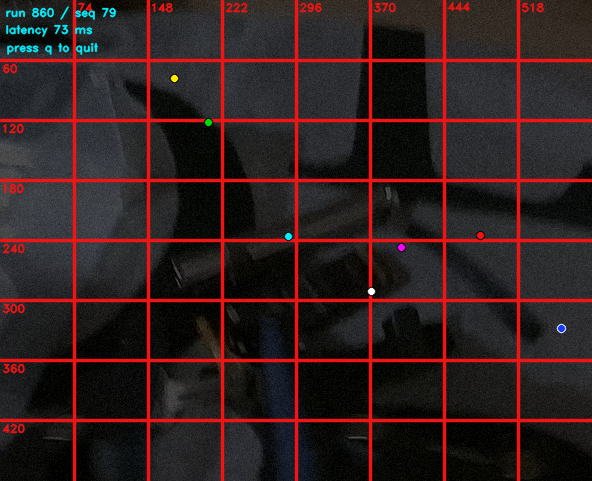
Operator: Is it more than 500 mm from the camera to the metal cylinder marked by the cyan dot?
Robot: No
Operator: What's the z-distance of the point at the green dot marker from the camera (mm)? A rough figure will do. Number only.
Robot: 268
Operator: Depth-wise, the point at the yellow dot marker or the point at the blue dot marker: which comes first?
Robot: point at the blue dot marker
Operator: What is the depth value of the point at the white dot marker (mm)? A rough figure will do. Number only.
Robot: 206
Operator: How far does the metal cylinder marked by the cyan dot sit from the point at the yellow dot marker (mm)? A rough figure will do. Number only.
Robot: 137
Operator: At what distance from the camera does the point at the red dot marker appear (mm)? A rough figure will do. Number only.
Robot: 231
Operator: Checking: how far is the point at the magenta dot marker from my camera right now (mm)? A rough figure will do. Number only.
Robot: 226
